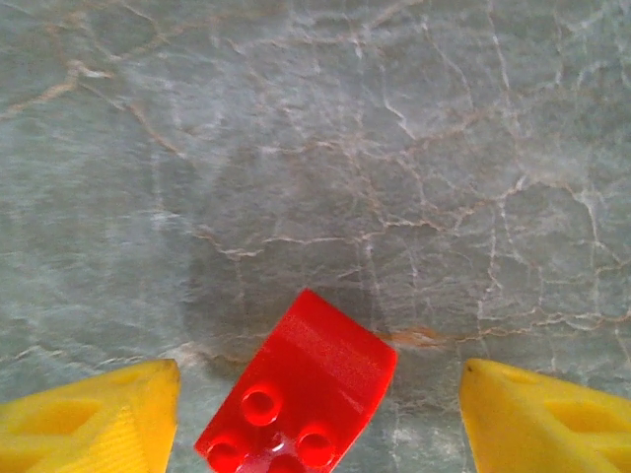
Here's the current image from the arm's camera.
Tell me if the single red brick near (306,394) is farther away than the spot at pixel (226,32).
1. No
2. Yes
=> 1
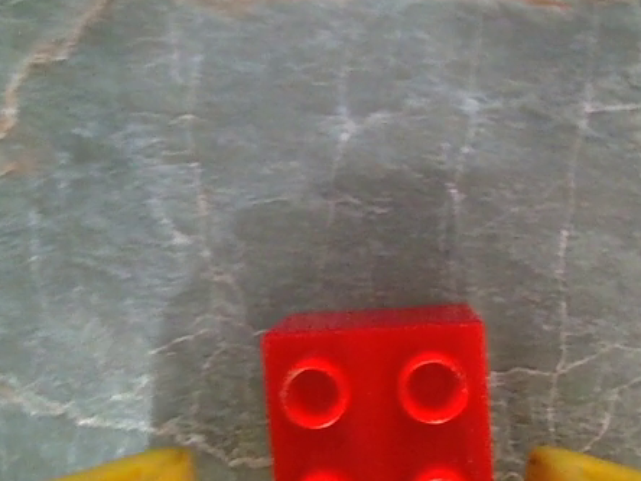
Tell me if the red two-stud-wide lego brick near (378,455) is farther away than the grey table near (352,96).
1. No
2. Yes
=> 1
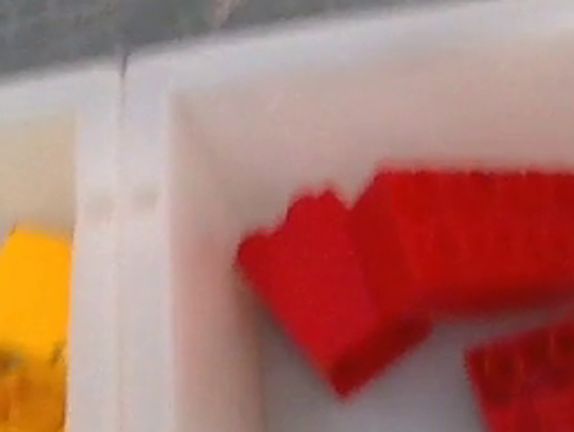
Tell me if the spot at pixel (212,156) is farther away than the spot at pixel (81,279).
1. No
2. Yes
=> 2
